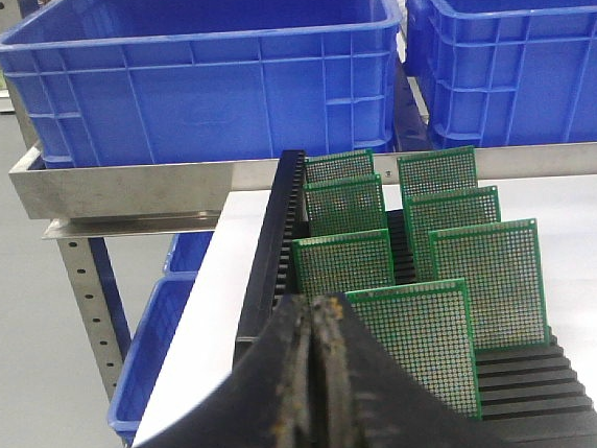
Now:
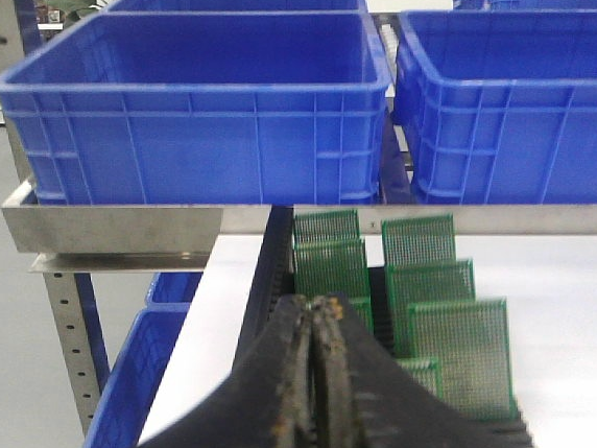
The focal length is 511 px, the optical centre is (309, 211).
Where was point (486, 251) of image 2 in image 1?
[510, 193]
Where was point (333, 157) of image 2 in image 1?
[344, 103]
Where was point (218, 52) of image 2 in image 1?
[220, 9]
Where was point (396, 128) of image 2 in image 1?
[409, 80]
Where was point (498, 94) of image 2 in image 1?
[516, 25]
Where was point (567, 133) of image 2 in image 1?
[591, 63]
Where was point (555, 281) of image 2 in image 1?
[583, 219]
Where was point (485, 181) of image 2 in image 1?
[506, 121]
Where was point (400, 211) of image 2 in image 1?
hidden
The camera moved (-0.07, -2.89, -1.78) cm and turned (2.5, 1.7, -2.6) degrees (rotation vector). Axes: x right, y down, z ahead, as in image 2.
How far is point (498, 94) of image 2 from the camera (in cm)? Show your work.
Same point in image 1: (516, 25)
Lens distortion: small
Without the rotation = (516, 25) rotated by (-2.5, -1.7, 2.6) degrees = (503, 61)
Shift in y = 61 − 94 = -33 px
Pixels from centre = 61 − 211 = -150 px
Depth = (focal length × move down − pixels from centre × move ahead) / shift = (511 × (-2.89) − (-150) × (-1.78)) / (-33) = (-1476.79 − 267) / (-33) = -1743.79 / (-33) = 52.8 cm
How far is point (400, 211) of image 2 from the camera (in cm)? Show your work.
Same point in image 1: hidden, so can't triangulate
Depth by eye ≈ 60.7 cm
